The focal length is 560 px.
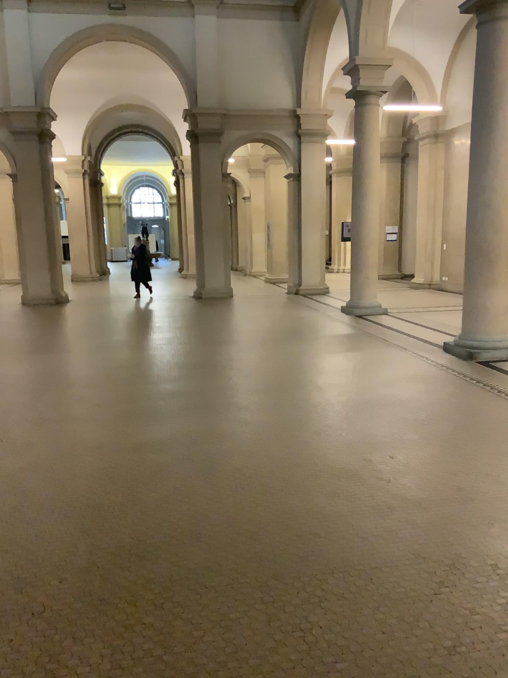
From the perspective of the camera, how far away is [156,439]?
4.36 metres

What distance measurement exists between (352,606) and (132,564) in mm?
1057

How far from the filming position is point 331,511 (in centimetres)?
320

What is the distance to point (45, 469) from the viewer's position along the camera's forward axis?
3.86 m

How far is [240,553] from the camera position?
279cm

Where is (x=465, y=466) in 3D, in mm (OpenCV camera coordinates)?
(1425, 900, 3773)

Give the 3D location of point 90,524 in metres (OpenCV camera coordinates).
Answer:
(-0.90, 1.06, 3.11)

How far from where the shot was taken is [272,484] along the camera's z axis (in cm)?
355

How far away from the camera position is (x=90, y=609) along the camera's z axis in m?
2.40

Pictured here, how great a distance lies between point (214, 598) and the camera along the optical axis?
245 centimetres

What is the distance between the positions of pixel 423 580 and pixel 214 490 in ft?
4.54

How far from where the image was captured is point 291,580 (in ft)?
8.44

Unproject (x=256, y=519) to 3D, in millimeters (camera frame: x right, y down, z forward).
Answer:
(21, 1039, 3125)

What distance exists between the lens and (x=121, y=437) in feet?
14.5

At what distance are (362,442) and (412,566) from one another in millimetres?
1587

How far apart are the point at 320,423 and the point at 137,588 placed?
2.37 meters
